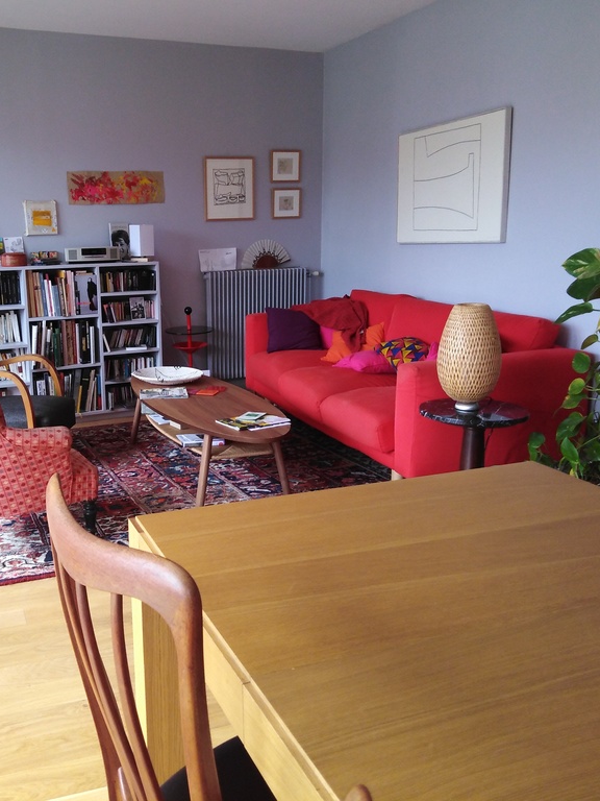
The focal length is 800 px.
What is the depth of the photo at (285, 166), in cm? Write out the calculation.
Edge pixels: (285, 149), (285, 182)
Physical span ≈ 23.7 cm
Span in pixels = 182 − 149 = 33 px
Distance from the camera = focal length × physical span ÷ span in pixels = 800 × 23.7 ÷ 33 = 574.5 cm
